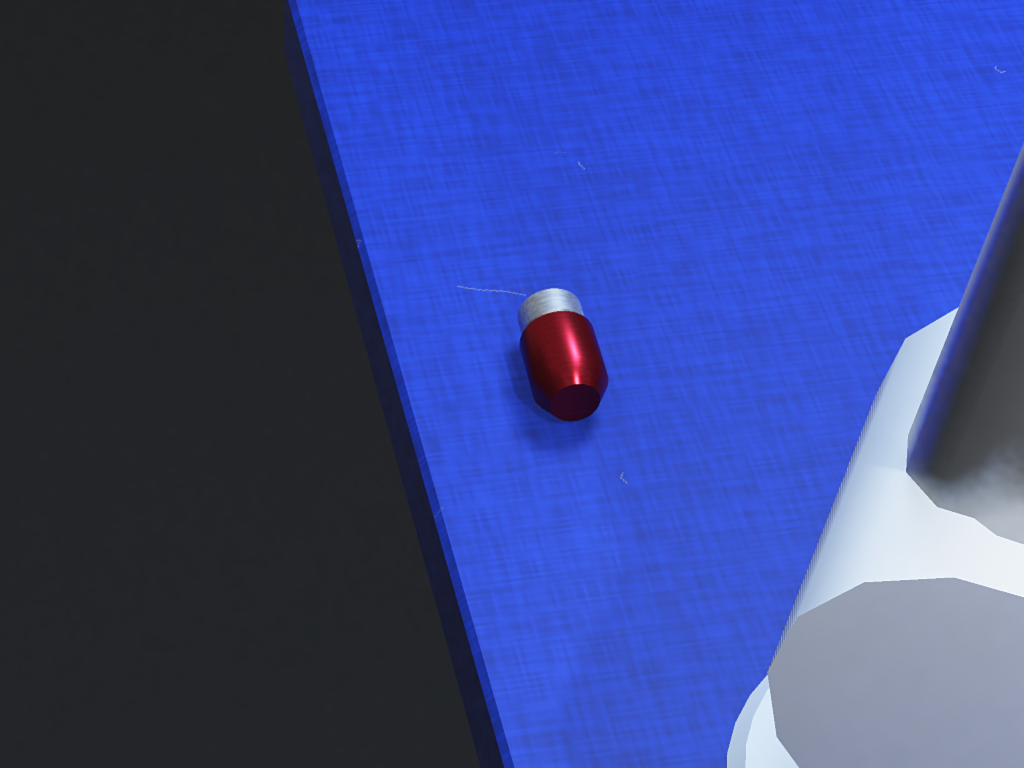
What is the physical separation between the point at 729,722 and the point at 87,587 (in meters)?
1.19

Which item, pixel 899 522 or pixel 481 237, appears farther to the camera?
pixel 481 237

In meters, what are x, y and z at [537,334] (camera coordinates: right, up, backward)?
(0.007, 0.014, -0.843)

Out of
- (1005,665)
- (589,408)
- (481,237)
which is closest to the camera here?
(1005,665)

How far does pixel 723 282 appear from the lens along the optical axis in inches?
35.10

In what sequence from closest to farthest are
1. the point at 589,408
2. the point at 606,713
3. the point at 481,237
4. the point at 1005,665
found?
the point at 1005,665 < the point at 606,713 < the point at 589,408 < the point at 481,237

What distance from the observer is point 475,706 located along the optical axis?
0.79 metres

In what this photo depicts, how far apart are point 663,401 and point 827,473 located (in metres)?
0.05

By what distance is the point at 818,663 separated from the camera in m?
0.64

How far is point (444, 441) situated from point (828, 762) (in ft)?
0.69

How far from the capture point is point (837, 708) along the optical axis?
642mm

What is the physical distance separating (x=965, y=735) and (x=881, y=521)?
1.88 inches

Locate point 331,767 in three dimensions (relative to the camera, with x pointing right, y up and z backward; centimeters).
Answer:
(-10.6, -22.6, -181.5)

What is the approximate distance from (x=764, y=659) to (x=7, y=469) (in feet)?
4.15

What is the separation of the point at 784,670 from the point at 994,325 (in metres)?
0.09

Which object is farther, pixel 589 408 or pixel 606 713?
pixel 589 408

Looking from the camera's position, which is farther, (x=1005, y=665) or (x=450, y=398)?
(x=450, y=398)

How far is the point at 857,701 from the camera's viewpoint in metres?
0.64

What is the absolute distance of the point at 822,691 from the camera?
2.101 ft

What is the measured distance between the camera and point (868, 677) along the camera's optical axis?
0.63m

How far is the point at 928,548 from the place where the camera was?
61.7 centimetres

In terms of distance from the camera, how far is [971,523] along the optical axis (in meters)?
0.62

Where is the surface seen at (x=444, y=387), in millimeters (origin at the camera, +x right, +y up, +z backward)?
(-19, -1, -853)
